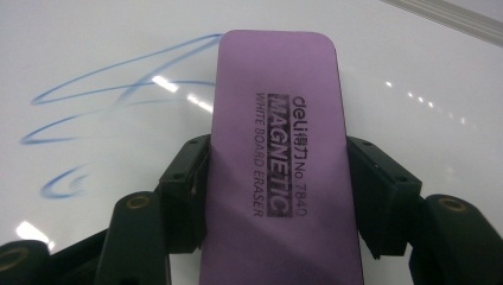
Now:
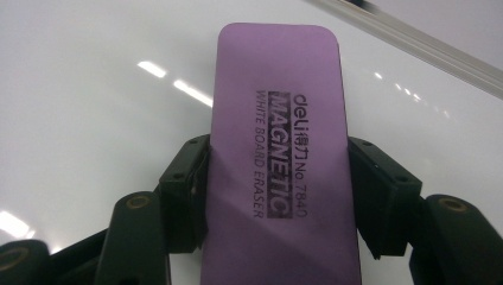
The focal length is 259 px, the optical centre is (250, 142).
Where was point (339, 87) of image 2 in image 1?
moved
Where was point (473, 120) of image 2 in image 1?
[423, 45]
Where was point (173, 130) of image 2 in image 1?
[146, 56]
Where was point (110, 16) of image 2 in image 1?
out of view
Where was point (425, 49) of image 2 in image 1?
out of view
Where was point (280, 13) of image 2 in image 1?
out of view
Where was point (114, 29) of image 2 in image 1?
out of view
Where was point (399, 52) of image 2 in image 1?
out of view
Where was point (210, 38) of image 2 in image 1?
out of view
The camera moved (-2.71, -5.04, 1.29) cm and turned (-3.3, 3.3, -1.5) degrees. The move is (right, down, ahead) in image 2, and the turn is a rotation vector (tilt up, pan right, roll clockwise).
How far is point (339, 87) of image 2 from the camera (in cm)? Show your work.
Same point in image 1: it moved, so can't triangulate
Depth by eye ≈ 8.8 cm
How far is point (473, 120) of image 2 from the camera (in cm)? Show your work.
Same point in image 1: (423, 45)
Lens distortion: small
Corrected for the turn = (423, 45) rotated by (3.3, -3.3, 1.5) degrees = (408, 36)
Shift in y = 36 - 120 = -84 px
Pixels from centre = 36 - 142 = -106 px
Depth = (focal length · move down - pixels from centre · move ahead) / shift = (259 · (-5.04) - (-106) · 1.29) / (-84) = (-1305.36 - (-136.74)) / (-84) = -1168.62 / (-84) = 13.9 cm
